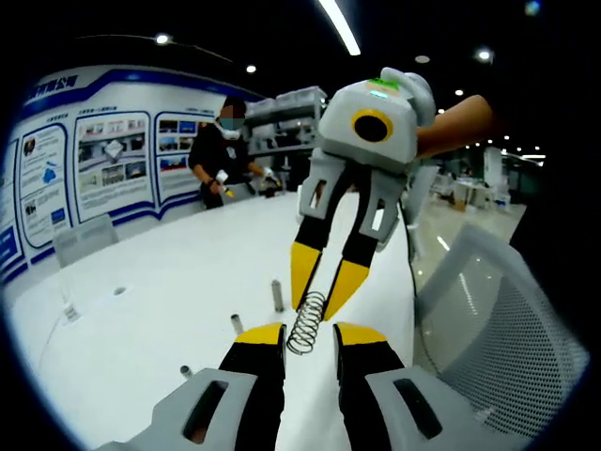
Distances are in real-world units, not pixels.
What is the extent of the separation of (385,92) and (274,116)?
2.939m

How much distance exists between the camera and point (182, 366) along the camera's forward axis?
5.24 inches

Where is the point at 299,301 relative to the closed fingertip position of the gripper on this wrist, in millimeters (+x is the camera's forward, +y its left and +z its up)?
(18, 8, 9)

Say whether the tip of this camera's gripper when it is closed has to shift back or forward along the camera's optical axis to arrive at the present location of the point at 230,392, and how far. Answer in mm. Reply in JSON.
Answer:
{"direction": "back", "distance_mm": 68}

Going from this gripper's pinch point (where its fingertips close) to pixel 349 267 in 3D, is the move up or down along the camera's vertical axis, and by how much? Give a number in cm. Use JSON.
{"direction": "up", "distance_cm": 3.3}

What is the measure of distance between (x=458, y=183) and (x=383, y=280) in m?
4.819

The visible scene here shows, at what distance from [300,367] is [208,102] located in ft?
10.054

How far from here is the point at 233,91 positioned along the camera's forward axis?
2.464 meters

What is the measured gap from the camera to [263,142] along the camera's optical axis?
8.282 feet

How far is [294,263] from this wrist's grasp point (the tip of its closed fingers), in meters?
0.043

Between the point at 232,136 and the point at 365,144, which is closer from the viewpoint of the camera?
the point at 365,144

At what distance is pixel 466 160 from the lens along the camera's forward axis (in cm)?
406.9

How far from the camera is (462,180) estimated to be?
3.634 m

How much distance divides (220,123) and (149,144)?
41.82 inches

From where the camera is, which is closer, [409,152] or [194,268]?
[409,152]

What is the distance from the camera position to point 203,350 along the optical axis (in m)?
0.215

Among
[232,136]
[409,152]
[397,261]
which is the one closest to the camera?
[409,152]

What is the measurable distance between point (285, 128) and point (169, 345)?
13.099ft

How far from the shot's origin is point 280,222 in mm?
840

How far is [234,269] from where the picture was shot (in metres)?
0.454

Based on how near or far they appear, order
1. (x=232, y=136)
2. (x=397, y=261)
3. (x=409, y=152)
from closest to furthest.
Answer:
(x=409, y=152) < (x=397, y=261) < (x=232, y=136)

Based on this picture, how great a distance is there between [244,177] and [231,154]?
234 mm

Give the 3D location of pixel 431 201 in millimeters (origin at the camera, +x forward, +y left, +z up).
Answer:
(4156, -3071, 700)

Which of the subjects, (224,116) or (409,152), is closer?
(409,152)

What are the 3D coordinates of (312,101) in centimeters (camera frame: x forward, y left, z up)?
(206.1, -7.3, 155.7)

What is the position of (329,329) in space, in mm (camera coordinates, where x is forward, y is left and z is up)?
(266, -34, -146)

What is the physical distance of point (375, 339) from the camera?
0.080m
